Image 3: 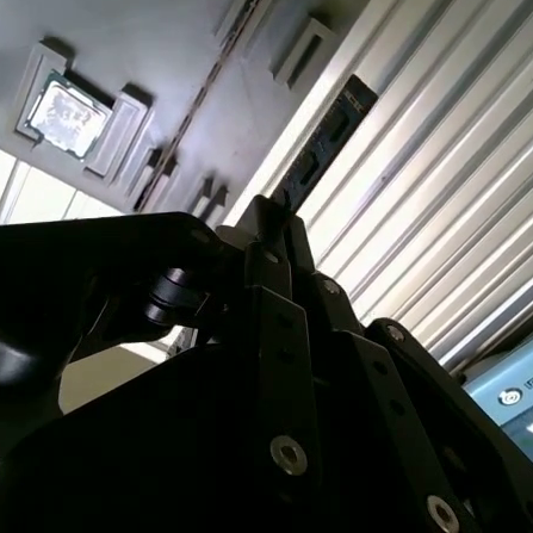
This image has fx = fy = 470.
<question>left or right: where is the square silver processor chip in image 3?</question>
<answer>Left.</answer>
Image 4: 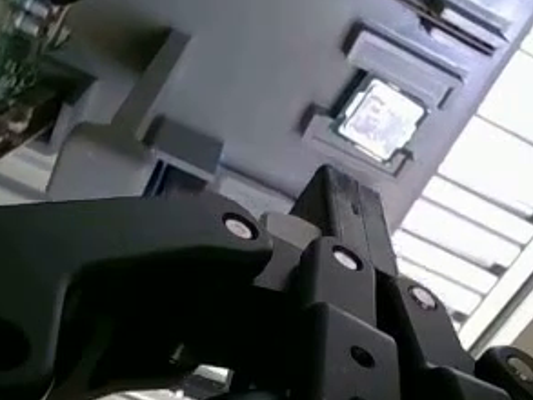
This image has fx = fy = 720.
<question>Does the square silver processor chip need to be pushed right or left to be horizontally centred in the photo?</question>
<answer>Left.</answer>
